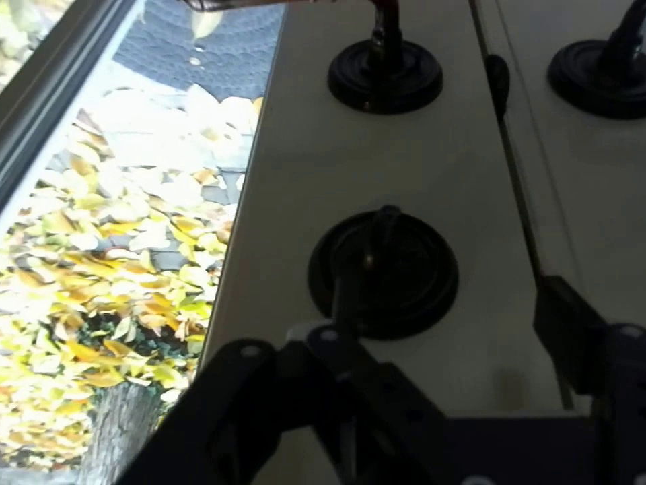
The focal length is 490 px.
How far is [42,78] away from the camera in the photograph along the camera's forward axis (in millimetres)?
353

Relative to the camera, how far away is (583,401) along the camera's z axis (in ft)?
0.591

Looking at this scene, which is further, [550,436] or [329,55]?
[329,55]

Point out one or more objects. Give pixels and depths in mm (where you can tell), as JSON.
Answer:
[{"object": "dark lever handle", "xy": [385, 77], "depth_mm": 289}, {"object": "ribbed grey mat", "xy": [229, 65]}, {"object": "lock", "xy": [397, 269], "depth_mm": 207}]

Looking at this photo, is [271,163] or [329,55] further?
[329,55]

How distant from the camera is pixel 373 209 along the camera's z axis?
244 mm

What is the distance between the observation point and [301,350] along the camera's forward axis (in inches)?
4.98

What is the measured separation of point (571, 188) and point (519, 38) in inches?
5.36

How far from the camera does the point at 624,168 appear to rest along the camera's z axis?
0.249m

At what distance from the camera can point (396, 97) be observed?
0.918 ft

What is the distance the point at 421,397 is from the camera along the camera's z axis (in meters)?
0.091

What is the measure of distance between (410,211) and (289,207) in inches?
2.39

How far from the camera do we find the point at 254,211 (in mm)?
250

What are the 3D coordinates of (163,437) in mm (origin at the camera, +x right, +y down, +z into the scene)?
(-28, 35, 91)

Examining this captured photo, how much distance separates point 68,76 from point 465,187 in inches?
11.56

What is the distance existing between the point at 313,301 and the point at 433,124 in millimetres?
132

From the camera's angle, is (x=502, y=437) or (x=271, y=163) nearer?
(x=502, y=437)

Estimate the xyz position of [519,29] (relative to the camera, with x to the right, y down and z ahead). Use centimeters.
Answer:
(13.5, -14.6, 33.0)
